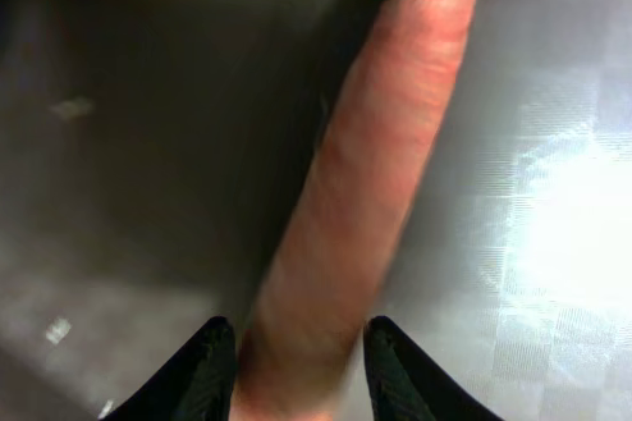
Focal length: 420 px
Is the carrot at (338, 243) less than 60 mm away from the gripper tips or not?
Answer:
Yes
